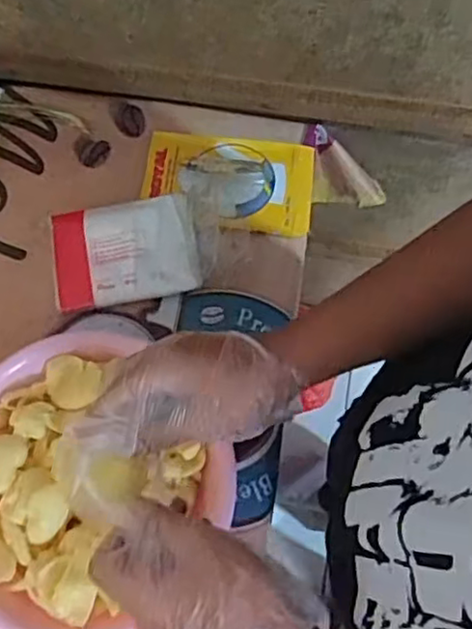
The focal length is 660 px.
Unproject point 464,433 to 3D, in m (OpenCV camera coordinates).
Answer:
(0.110, 0.055, 0.337)

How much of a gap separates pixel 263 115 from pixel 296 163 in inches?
3.46

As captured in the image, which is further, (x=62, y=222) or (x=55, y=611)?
(x=62, y=222)

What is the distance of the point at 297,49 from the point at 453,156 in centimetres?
28.0

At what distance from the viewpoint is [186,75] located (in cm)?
80.9

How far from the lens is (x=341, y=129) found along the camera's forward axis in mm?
865

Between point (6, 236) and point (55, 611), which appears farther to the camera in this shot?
point (6, 236)

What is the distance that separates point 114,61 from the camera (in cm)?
80.9

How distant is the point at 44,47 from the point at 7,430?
46.8 centimetres

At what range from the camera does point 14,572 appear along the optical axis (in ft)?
2.06

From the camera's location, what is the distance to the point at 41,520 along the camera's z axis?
63.1cm

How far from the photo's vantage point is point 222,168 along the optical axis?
77.9 centimetres

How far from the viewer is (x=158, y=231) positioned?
2.505 ft

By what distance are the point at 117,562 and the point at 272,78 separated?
1.871 ft

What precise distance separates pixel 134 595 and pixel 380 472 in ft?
0.59

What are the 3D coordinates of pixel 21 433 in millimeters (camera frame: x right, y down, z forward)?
(-209, 110, 653)

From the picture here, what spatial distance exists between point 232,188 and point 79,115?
0.806 feet

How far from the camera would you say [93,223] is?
0.77 m

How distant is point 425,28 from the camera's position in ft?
2.22

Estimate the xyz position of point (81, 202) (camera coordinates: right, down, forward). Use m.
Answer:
(-0.194, -0.144, 0.811)
